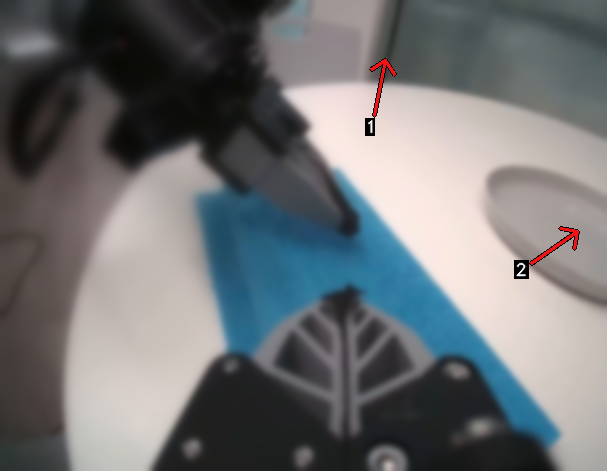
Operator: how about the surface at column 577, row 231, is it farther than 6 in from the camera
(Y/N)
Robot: Y
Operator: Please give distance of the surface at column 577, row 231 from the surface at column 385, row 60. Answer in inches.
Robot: 43.6 in
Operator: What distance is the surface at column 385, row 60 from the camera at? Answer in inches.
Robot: 44.8 in
